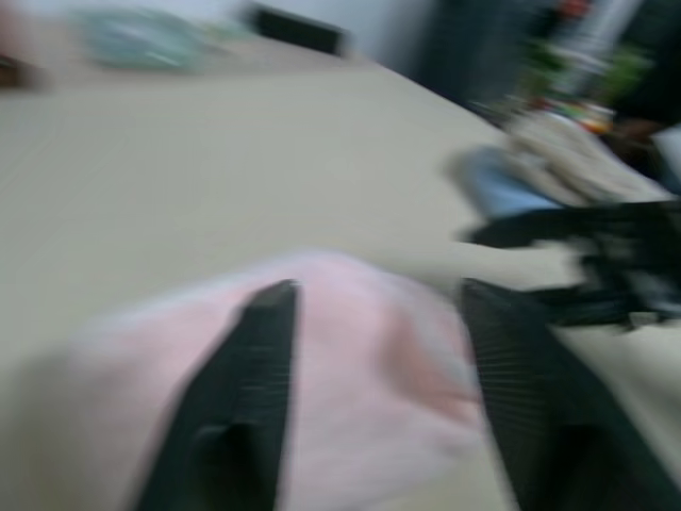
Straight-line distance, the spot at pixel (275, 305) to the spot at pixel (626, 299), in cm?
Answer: 19.6 cm
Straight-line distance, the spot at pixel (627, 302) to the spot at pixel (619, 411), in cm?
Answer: 17.1 cm
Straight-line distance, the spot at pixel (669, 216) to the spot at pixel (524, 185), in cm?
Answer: 22.0 cm
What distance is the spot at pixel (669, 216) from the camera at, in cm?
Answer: 21.2 cm
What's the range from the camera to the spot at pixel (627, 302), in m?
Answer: 0.205 m
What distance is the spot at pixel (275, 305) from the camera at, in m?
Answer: 0.084 m
